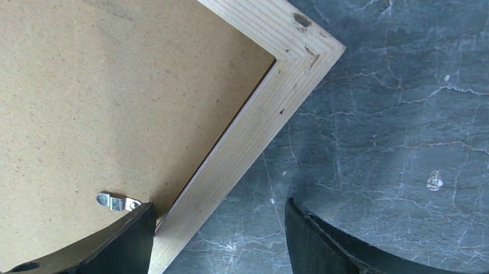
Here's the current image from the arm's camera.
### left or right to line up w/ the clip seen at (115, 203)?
left

